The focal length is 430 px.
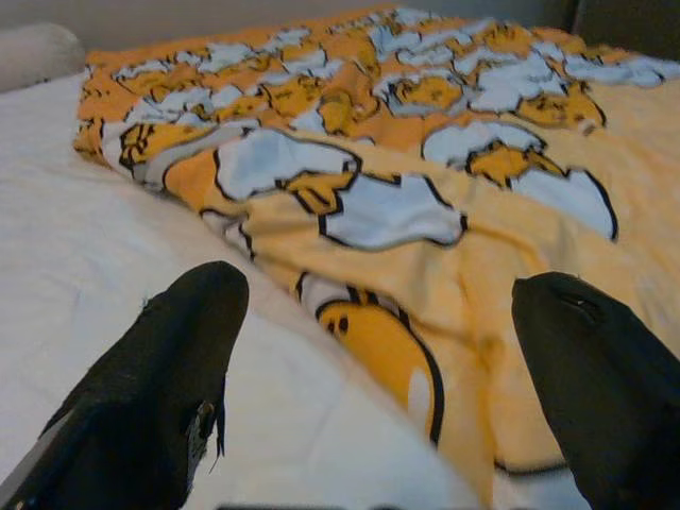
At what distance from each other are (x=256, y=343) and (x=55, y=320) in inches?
7.24

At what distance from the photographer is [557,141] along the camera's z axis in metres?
0.487

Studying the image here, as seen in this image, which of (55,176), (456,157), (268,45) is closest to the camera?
(456,157)

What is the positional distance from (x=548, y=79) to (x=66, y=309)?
676 millimetres

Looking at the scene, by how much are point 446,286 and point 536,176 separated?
20.9 cm

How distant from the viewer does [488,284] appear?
0.298 metres

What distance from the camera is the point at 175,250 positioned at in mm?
426

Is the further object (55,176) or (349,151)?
(55,176)

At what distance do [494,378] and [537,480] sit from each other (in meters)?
0.054

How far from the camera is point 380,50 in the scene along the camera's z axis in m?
0.844

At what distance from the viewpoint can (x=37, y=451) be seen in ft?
0.173

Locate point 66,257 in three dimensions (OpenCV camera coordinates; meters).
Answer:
(-0.279, 0.002, 0.437)

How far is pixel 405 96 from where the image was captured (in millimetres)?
650

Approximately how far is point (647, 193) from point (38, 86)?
1129 millimetres

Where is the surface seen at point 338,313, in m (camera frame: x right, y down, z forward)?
(-0.003, 0.043, 0.315)

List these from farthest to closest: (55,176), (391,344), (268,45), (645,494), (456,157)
1. (268,45)
2. (55,176)
3. (456,157)
4. (391,344)
5. (645,494)

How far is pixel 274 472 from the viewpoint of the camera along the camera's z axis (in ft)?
0.856

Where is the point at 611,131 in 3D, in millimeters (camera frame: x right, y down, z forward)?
(311, -143, 496)

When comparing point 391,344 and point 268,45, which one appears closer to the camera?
point 391,344

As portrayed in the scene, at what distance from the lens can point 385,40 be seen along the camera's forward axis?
34.98 inches

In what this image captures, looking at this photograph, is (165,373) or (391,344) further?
(391,344)

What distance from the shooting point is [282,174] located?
1.312ft
